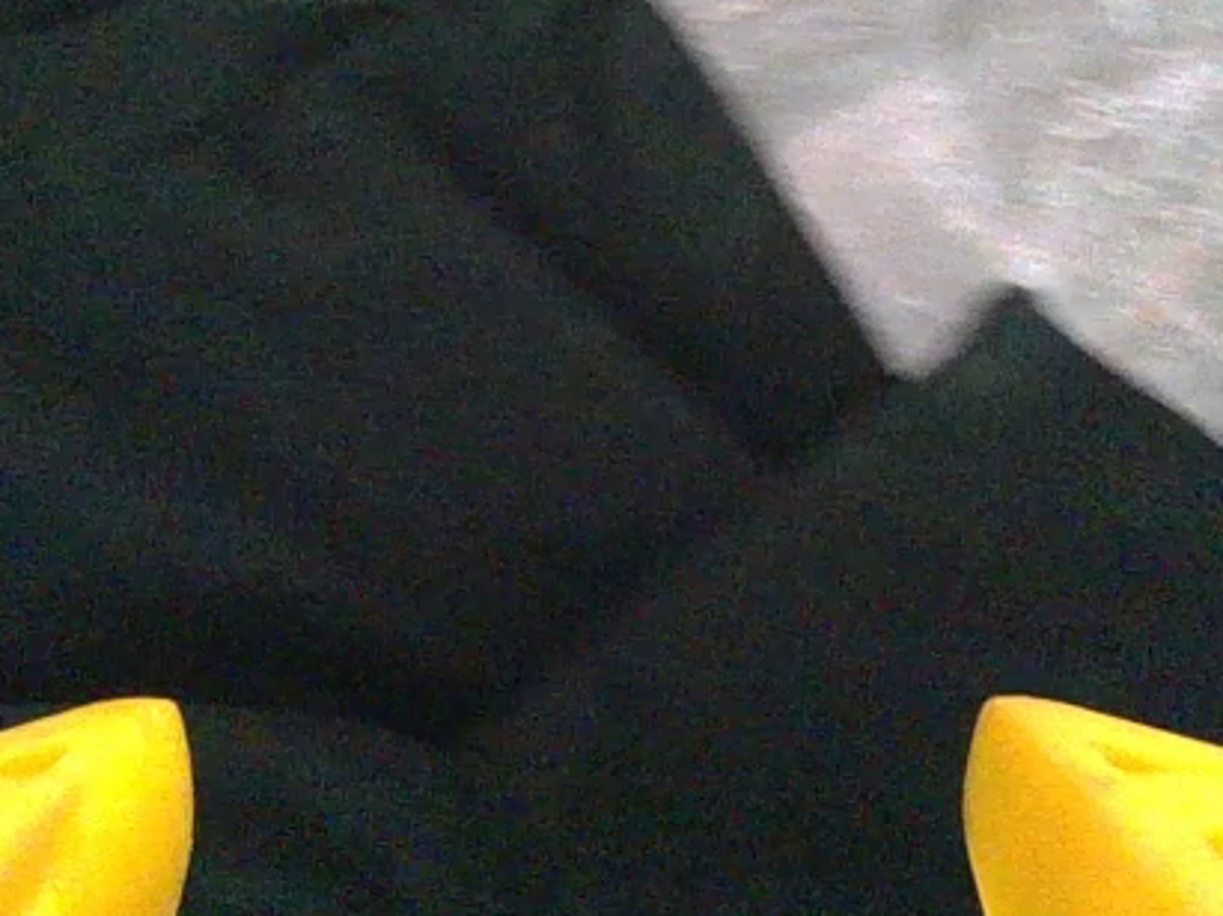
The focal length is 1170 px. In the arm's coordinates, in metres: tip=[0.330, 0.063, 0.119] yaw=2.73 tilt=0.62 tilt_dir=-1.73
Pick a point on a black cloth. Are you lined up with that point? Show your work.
Black cloth: at (221, 278)
Spot straight below the gripper: (680, 618)
Gap right in the image ≈ -0.083 m
Gap up in the image ≈ 0.059 m
Image right, in the arm's axes = (cos(yaw), sin(yaw)) = (cos(2.73), sin(2.73)) = (-0.916, 0.400)
Image up, in the arm's axes = (-sin(yaw), cos(yaw)) = (-0.400, -0.916)
Move = gap right * image right + gap up * image up = -0.083 * (-0.916, 0.400) + 0.059 * (-0.400, -0.916) = (0.052, -0.087) m
Target = tip + move = (0.330, 0.063) + (0.052, -0.087) = (0.382, -0.024) m
Length of the move = sqrt(0.052^2 + (-0.087)^2) = 0.101 m
Lined up (within 0.02 m)? 0.101 >= 0.02, so no
